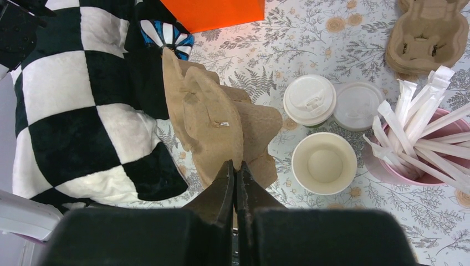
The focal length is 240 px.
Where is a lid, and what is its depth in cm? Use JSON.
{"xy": [361, 97], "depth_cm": 44.9}
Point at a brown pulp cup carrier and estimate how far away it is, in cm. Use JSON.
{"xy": [429, 31], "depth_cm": 42.3}
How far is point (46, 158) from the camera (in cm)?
51.4
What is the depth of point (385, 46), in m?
0.485
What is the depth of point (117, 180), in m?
0.563
